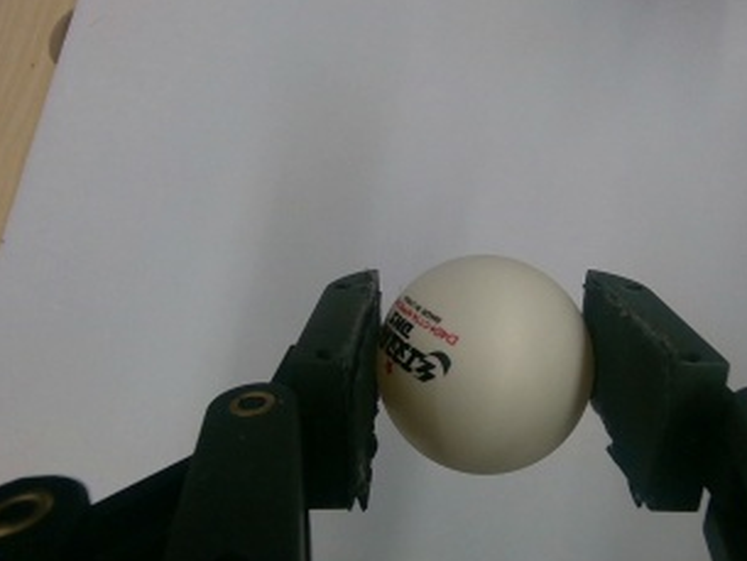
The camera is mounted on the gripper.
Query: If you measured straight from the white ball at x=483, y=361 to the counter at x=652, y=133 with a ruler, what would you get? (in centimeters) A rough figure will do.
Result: That's roughly 23 cm.
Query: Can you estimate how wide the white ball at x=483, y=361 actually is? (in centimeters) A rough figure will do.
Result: Approximately 3 cm.
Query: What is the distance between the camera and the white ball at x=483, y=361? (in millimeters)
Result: Its depth is about 75 mm.
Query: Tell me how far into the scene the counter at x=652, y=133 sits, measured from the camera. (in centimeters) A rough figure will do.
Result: 27 cm.
